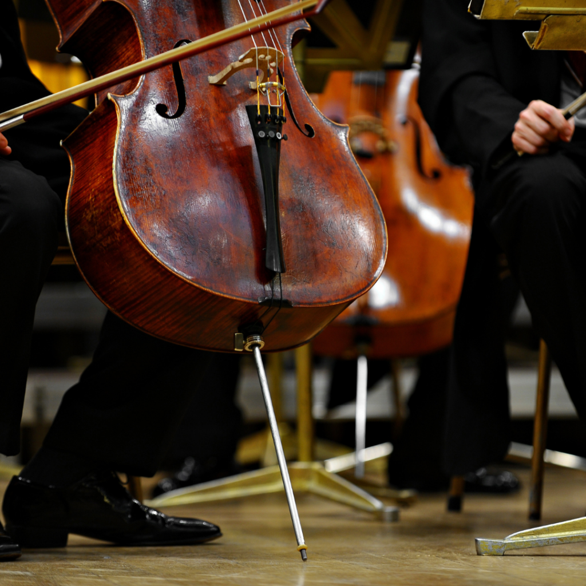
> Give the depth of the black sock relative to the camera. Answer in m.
About 1.68 m
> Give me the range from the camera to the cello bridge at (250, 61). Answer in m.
About 1.60 m
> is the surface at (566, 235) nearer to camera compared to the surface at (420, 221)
Yep
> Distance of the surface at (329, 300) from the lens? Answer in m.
About 1.56 m
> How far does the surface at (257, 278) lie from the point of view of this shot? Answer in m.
About 1.53 m
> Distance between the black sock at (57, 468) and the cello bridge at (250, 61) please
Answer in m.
About 0.60 m
